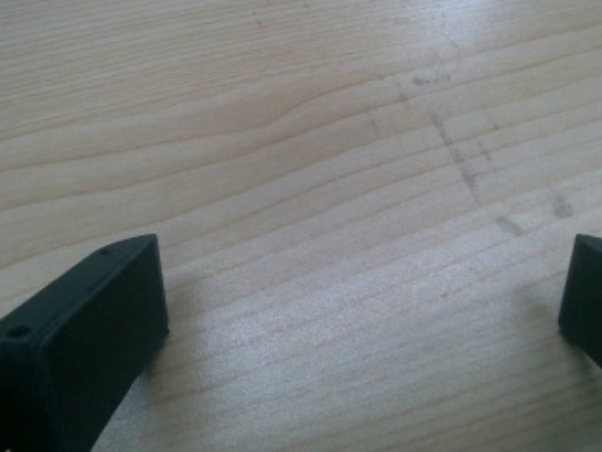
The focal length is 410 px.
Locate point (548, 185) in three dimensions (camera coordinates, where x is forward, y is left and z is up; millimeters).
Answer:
(113, -71, 12)

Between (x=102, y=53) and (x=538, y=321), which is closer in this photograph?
(x=538, y=321)

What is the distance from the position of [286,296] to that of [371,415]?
3.4 cm

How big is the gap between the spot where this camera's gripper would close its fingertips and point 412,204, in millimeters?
20

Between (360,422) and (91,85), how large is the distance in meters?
0.13

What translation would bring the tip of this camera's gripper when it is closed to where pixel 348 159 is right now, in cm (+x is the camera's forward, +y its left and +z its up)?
(0.8, 0.1, 2.6)

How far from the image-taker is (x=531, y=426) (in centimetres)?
8.9

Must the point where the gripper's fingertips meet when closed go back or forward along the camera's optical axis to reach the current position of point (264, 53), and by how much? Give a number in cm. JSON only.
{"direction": "forward", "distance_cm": 2.8}

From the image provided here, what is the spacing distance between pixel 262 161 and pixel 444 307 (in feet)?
0.21

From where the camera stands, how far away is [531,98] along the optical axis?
127 millimetres

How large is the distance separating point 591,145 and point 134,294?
5.15 inches

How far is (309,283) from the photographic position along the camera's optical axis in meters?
0.10

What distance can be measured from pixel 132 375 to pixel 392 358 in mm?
57

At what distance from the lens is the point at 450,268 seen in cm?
10.5

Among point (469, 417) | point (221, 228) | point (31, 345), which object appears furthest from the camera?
point (221, 228)

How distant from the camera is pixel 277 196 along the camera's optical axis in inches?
4.57

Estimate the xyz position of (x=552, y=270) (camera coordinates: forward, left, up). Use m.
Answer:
(0.103, -0.066, -0.012)

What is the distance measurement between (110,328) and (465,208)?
0.299 ft

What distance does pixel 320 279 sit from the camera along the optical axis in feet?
0.35

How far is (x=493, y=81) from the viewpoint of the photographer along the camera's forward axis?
0.13 metres

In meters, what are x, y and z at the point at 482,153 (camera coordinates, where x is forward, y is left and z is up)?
(0.119, -0.054, 0.022)

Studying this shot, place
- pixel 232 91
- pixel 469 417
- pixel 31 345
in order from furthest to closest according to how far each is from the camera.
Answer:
pixel 232 91, pixel 469 417, pixel 31 345

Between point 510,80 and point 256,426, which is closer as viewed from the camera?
point 256,426

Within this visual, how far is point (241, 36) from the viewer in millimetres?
143

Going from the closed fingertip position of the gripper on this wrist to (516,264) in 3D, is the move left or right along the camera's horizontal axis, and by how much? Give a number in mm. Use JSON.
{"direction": "right", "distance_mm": 41}

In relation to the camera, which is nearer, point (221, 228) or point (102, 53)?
point (221, 228)

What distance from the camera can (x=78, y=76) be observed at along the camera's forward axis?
0.14 m
